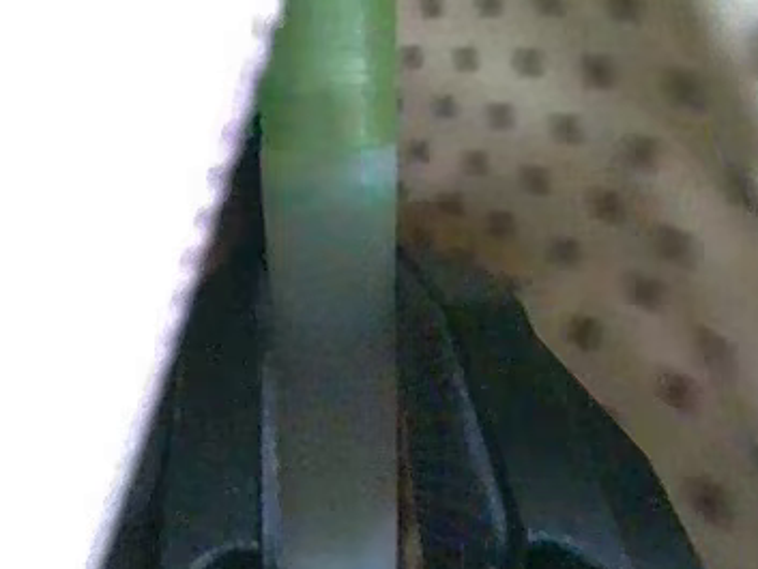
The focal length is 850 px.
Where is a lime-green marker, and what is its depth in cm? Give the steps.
Location: (327, 104)
Endpoints: (269, 261), (394, 261)
Apparent span = 394 - 269 = 125 px
True span ≈ 1.3 cm
Depth = focal length × true span / apparent span = 850 × 1.3 / 125 = 8.8 cm
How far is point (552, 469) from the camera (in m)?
0.06
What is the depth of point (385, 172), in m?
0.09
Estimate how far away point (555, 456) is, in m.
0.06
